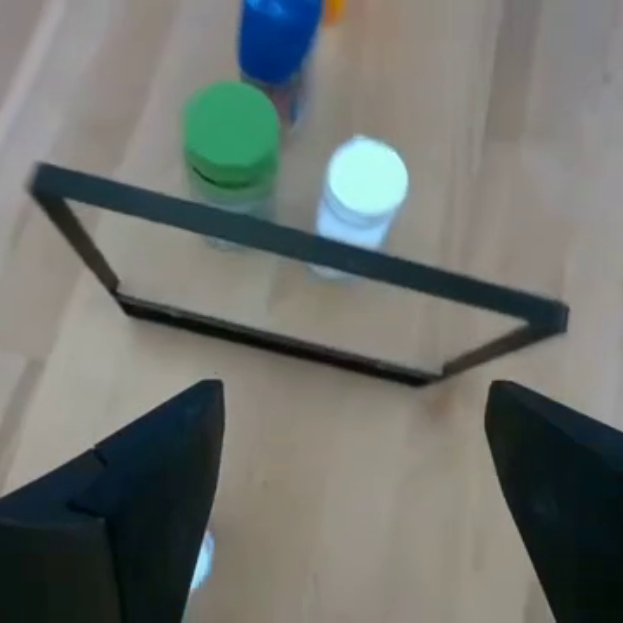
**Along the approach axis, how far is the white-capped bottle at (364, 192) ahead of the jaws? Answer in a sentence.**
In the gripper's forward direction, the gap from the tips to the white-capped bottle at (364, 192) measures 6.9 in.

**Along the approach axis, how far is the blue-capped bottle at (260, 52) ahead of the jaws? Answer in a sentence.**
In the gripper's forward direction, the gap from the tips to the blue-capped bottle at (260, 52) measures 8.6 in.

**lateral/vertical alignment correction for the white-capped bottle at (364, 192)
Answer in a sentence.**
The gripper is lined up with the white-capped bottle at (364, 192) once it moves 0.7 in right and 0.8 in up.

